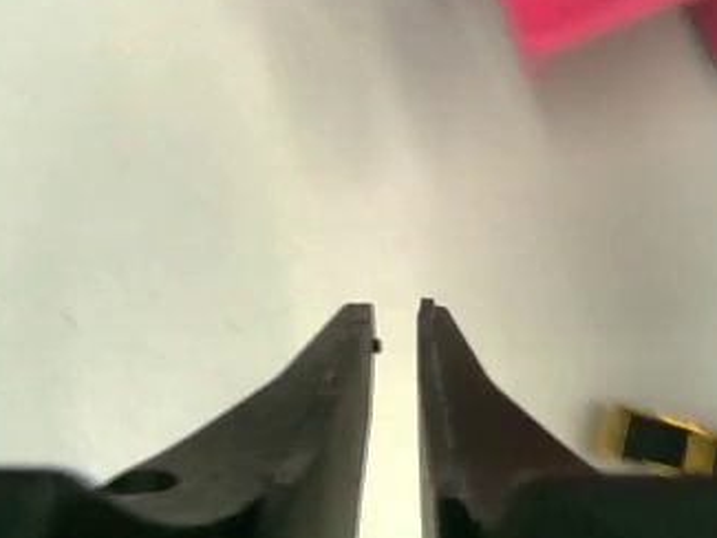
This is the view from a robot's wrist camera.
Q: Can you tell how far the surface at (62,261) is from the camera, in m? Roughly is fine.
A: Roughly 0.37 m
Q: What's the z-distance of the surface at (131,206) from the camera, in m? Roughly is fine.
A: Roughly 0.37 m
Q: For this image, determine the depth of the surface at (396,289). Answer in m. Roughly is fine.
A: Roughly 0.37 m
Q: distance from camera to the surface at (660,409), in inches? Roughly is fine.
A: Roughly 14 in
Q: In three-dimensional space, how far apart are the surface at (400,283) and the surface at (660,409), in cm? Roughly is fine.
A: Roughly 12 cm
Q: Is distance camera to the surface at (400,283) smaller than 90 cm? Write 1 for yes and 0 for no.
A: 1
